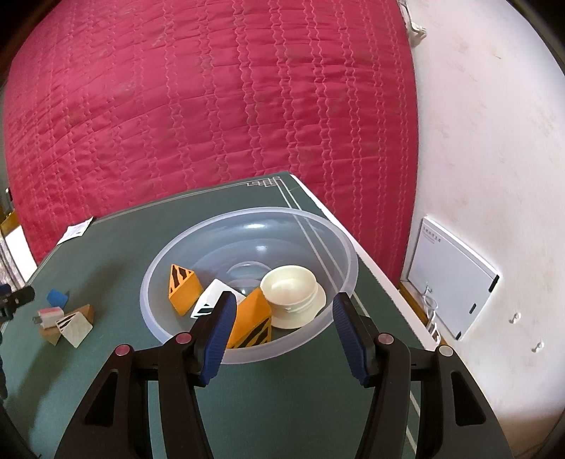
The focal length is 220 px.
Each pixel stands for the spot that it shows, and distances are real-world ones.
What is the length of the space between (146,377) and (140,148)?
618mm

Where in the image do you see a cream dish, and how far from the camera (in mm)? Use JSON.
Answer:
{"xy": [291, 294], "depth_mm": 182}

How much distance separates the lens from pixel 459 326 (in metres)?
0.557

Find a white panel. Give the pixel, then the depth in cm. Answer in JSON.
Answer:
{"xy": [451, 275], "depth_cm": 60.2}

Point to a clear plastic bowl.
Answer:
(338,240)

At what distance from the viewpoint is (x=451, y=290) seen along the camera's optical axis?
60.6 cm

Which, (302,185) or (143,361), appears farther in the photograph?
(302,185)

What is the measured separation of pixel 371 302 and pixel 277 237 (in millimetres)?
153

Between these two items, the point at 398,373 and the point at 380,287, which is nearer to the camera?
the point at 398,373

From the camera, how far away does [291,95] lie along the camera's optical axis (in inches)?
19.40

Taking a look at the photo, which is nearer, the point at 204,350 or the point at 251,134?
the point at 204,350

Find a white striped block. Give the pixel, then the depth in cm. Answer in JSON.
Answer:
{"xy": [208, 300], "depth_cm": 17.7}

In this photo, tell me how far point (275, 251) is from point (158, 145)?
475 millimetres

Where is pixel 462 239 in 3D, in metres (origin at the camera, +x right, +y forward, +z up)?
(0.608, 0.553, -0.001)

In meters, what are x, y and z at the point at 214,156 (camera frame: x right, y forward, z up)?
(-0.185, 0.539, 0.224)

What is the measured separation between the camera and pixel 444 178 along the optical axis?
0.575 meters

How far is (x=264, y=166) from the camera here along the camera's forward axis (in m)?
0.578

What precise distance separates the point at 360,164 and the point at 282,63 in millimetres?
383

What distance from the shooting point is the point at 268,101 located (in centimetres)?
49.1

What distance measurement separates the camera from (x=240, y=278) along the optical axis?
235mm

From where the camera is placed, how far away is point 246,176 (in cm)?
58.1
